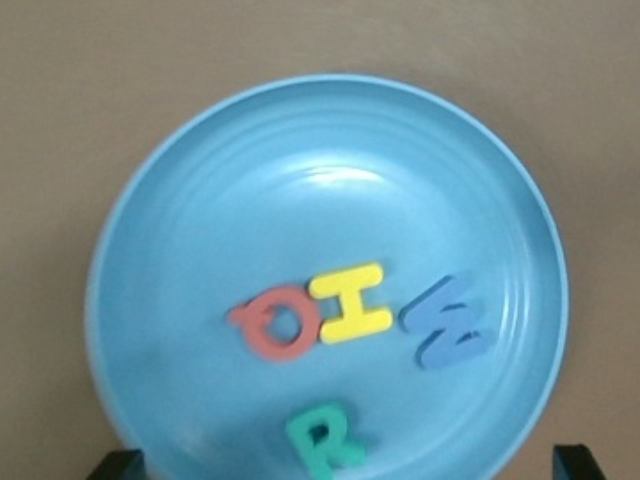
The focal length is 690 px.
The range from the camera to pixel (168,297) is 11.8 inches.
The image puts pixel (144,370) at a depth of 11.8 inches.
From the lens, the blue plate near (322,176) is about 11.7 inches away.
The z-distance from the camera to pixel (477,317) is 12.1 inches.
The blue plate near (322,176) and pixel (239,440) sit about 4.8 inches from each other.
